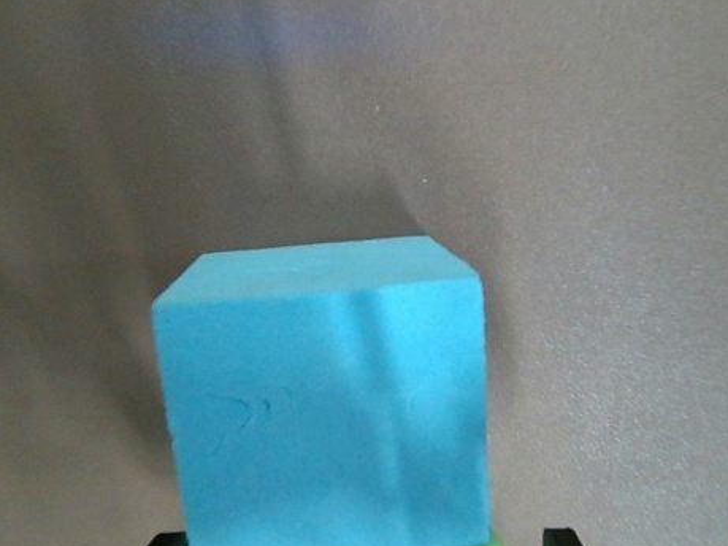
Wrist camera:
Question: Tell me if the surface at (476, 248) is farther away than the surface at (435, 537).
Answer: Yes.

Question: Give me the range from the camera to the surface at (64, 146).
Answer: From where the picture was taken, the surface at (64, 146) is about 17.7 centimeters away.

Question: Tell me the distance from the viewpoint to the surface at (693, 454).
Answer: In camera coordinates, the surface at (693, 454) has a depth of 18.1 centimeters.

Question: I want the one farther from the camera, the surface at (712, 10) or the surface at (75, 500).
Answer: Given the surface at (712, 10) and the surface at (75, 500), the farther one from the lens is the surface at (75, 500).

Question: Range to the surface at (121, 472)?
Answer: Along the camera's viewing axis, the surface at (121, 472) is 19.5 centimeters out.

Question: Between the surface at (712, 10) and the surface at (435, 537), what's the distance?
Answer: The direct distance between the surface at (712, 10) and the surface at (435, 537) works out to 14.9 centimeters.

Question: Estimate how far the surface at (64, 146) lies from the surface at (121, 472) in the physical scene.
Answer: The vector from the surface at (121, 472) to the surface at (64, 146) has a length of 9.9 centimeters.

